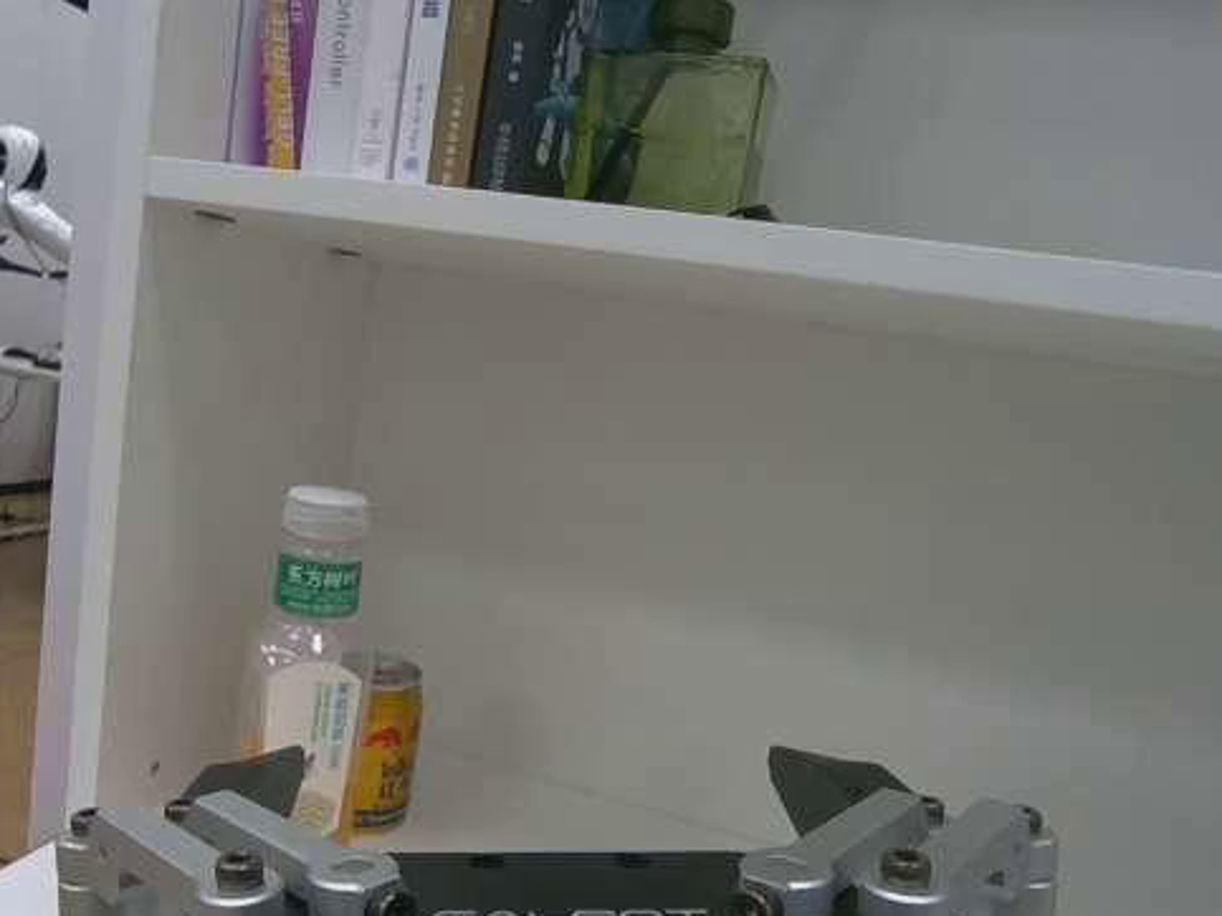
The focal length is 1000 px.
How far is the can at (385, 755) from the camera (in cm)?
57.6
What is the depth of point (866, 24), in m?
0.563
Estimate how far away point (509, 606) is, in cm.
67.9
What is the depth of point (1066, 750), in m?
0.574
